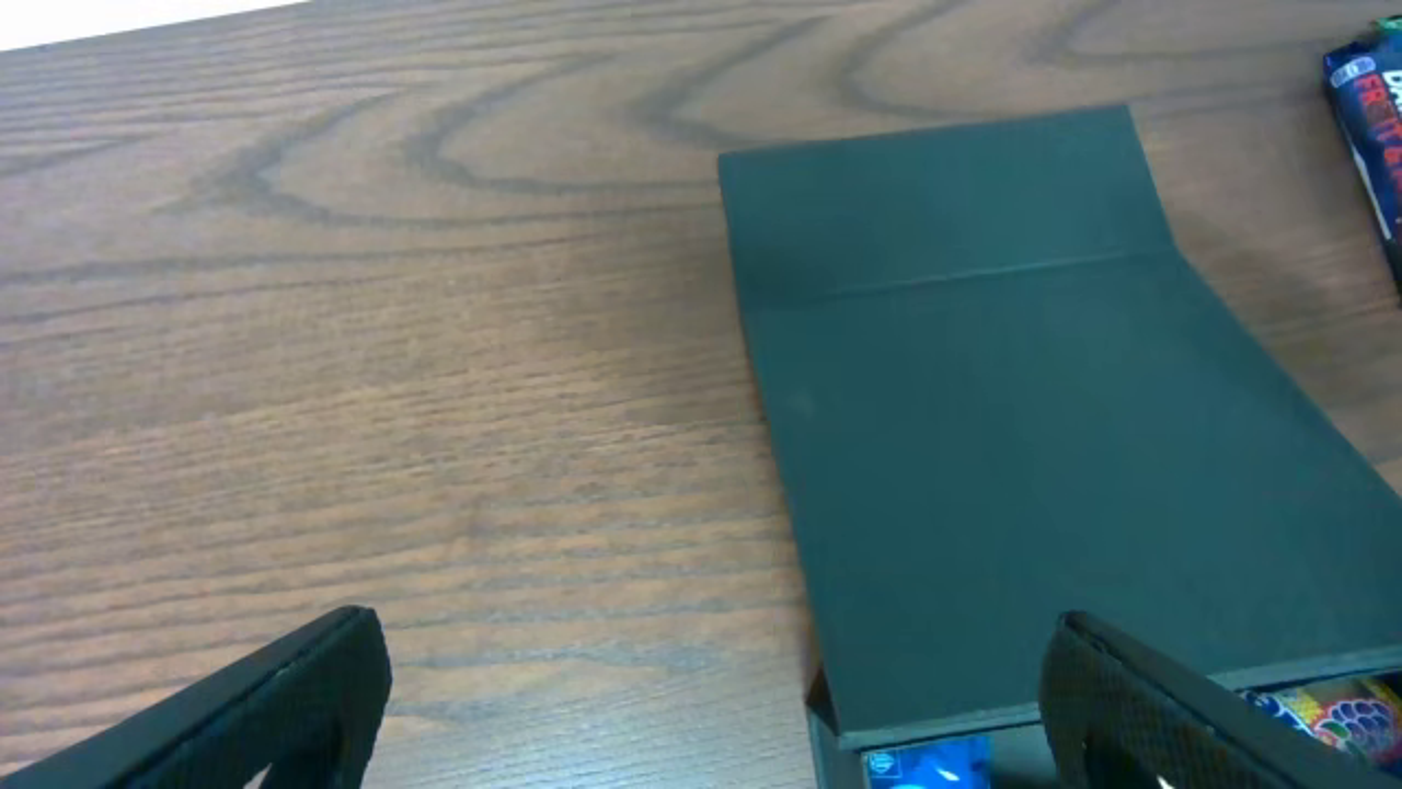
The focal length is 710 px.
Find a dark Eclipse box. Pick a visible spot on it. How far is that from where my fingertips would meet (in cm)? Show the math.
Where the fingertips would meet: pixel (699, 647), depth ≈ 9.5 cm
Dark Eclipse box: pixel (1059, 452), depth ≈ 25.3 cm
Ahead = object depth - fingertip depth = 25.3 - 9.5 = 15.8 cm
Right of the fingertips ≈ 12.7 cm
Down from the fingertips ≈ -1.3 cm
Distance = √(ahead² + right² + down²) = √(15.8² + 12.7² + (-1.3)²) = 20.3 cm
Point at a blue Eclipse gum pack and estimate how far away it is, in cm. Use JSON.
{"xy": [1365, 62], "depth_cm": 32.8}
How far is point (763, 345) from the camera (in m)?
0.297
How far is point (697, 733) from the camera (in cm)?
27.2
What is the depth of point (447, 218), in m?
0.326
